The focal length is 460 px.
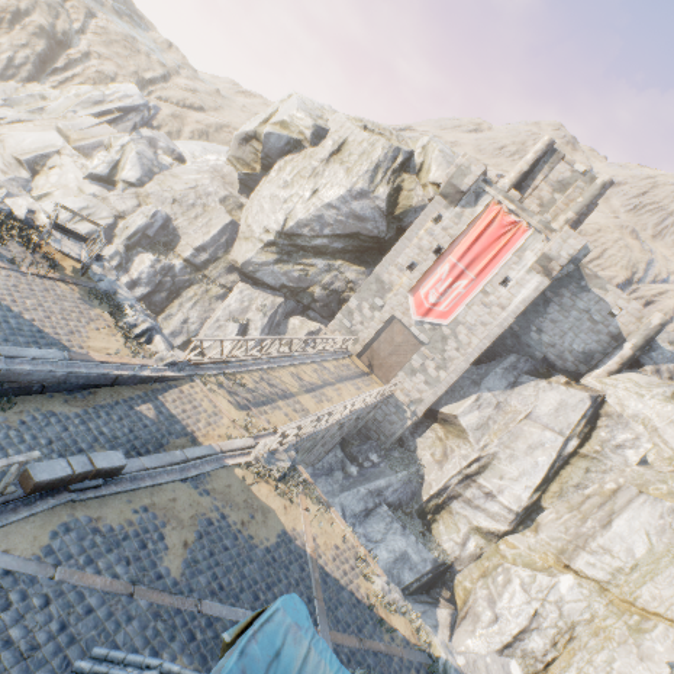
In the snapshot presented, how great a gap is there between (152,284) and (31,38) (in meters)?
33.7

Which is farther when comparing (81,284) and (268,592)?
(81,284)

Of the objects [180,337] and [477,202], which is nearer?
[477,202]

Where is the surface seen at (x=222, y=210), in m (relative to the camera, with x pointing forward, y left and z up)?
(37.52, 9.41, 10.29)

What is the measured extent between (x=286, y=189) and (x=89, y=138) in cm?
1852

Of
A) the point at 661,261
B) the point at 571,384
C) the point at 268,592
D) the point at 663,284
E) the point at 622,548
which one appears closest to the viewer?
the point at 268,592

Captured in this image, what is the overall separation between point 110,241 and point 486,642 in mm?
34300

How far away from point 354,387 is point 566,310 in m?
15.3

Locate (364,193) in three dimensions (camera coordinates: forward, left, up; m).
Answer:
(32.91, -1.86, 10.15)

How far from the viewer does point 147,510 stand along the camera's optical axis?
33.2ft

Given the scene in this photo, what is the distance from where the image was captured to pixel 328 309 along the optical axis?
34980 mm

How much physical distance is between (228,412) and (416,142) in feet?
97.0

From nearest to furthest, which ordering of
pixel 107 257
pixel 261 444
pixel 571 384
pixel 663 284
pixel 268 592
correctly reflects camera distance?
pixel 268 592
pixel 261 444
pixel 571 384
pixel 107 257
pixel 663 284

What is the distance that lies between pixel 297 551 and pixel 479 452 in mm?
18945

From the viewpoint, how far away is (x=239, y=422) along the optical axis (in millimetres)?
15436

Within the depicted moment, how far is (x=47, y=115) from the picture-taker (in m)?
40.4

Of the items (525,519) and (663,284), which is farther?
(663,284)

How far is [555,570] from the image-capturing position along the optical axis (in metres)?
22.2

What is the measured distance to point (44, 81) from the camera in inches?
1778

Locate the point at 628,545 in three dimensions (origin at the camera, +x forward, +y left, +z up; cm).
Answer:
(2138, -1311, -942)

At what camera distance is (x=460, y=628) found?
22041 mm

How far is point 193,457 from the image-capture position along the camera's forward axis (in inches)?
487

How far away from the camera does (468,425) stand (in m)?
29.7
